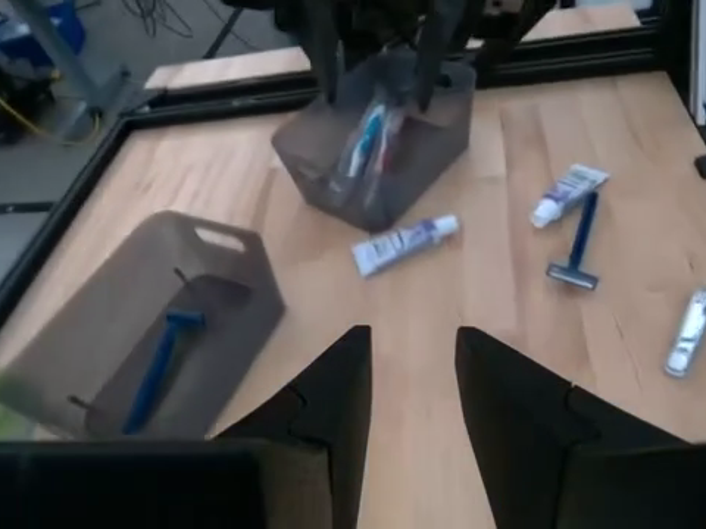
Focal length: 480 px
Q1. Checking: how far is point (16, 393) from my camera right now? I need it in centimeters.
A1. 36.1

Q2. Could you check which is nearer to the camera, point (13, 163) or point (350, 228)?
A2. point (350, 228)

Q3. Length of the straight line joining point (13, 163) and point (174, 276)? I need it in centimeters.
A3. 267.7

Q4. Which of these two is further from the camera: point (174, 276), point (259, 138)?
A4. point (259, 138)

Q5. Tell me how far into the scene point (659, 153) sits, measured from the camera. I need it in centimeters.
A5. 46.7

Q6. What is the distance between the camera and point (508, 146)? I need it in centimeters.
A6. 52.0

